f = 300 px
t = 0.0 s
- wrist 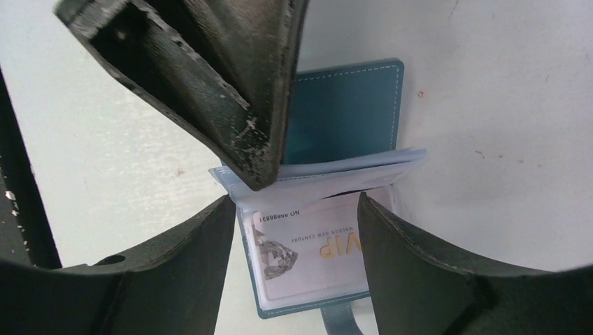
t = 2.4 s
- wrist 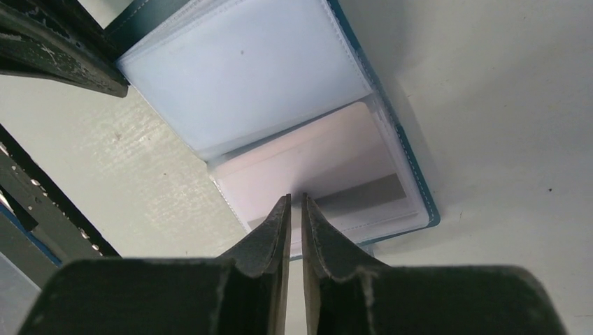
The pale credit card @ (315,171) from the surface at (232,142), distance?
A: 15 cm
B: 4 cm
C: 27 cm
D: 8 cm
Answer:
B
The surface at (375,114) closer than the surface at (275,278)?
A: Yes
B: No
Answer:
B
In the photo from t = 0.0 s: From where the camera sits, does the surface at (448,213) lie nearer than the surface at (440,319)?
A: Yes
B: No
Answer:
B
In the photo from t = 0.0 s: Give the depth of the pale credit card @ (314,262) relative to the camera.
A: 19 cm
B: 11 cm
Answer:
A
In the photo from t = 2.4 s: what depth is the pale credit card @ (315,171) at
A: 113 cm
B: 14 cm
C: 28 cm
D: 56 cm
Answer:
B
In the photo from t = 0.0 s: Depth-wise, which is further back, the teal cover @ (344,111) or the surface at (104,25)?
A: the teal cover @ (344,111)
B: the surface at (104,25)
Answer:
A
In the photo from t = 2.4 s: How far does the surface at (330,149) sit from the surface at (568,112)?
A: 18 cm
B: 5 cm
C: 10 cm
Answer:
C
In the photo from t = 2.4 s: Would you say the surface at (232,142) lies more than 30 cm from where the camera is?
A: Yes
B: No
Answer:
B
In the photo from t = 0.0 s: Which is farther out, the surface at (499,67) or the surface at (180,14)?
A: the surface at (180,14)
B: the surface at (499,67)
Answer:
B
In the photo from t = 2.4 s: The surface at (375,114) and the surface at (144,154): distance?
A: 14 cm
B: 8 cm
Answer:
A
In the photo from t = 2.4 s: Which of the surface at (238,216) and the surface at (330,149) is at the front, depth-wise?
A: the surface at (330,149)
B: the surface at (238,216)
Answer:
A
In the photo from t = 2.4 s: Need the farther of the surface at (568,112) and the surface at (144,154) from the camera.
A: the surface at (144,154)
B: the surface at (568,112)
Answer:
A
